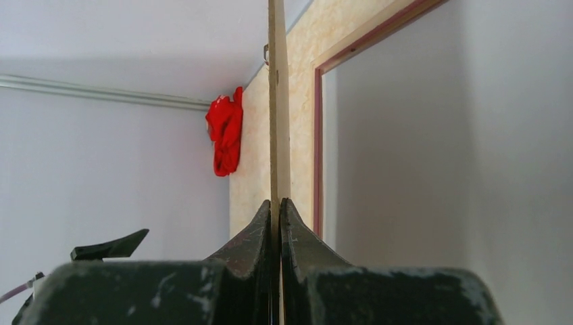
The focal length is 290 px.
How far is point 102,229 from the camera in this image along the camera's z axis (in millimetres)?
836

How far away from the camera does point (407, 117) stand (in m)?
0.306

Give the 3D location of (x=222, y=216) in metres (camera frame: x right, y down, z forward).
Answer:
(-0.218, 0.176, 0.992)

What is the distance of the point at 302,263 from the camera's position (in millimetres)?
72

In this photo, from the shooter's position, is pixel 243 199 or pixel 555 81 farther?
pixel 243 199

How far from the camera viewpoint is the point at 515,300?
209 millimetres

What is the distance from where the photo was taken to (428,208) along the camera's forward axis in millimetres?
279

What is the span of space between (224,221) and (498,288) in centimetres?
86.3

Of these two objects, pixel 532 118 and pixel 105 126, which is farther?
pixel 105 126

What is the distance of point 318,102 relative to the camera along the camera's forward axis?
451mm

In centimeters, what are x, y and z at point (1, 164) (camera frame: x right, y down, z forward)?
(-75.1, 0.1, 76.2)

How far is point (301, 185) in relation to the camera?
0.512 metres

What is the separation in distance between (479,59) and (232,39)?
21.42 inches

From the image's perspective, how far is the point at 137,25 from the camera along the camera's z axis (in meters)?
0.603

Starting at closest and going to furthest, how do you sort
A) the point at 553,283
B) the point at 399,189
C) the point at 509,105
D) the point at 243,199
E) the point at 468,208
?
the point at 553,283 → the point at 509,105 → the point at 468,208 → the point at 399,189 → the point at 243,199

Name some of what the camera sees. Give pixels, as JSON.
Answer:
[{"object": "board", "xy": [277, 101]}]

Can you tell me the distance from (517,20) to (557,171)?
115mm

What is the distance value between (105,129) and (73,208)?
0.805 feet
